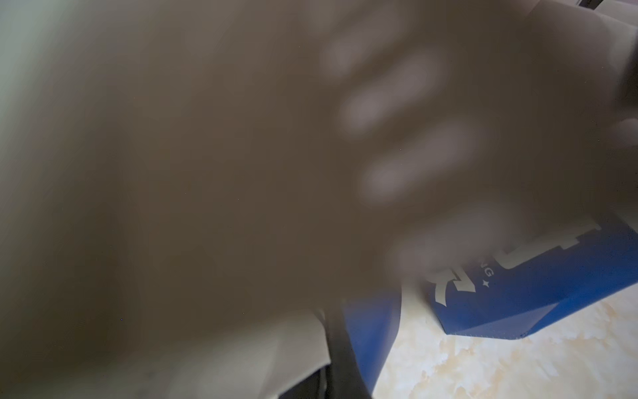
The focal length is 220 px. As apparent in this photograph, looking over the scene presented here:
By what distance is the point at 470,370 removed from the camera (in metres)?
0.235

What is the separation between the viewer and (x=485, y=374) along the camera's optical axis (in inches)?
9.22

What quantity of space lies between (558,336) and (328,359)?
362 mm

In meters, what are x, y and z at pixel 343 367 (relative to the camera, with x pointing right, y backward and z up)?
(0.006, -0.058, -0.042)

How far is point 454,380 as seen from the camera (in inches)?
9.02

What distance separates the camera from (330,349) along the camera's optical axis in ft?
0.201

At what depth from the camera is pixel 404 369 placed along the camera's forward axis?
23.2 cm

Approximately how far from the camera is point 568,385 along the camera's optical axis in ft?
0.765

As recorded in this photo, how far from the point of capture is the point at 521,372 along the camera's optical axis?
0.238m

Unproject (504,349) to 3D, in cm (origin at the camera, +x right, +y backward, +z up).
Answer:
(20.4, -24.8, -16.5)

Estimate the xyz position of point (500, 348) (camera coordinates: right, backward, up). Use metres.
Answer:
(0.199, -0.248, -0.164)

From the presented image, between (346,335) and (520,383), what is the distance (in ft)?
0.975

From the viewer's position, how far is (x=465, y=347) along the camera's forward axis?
0.247 meters

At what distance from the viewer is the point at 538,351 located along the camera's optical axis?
0.250 m
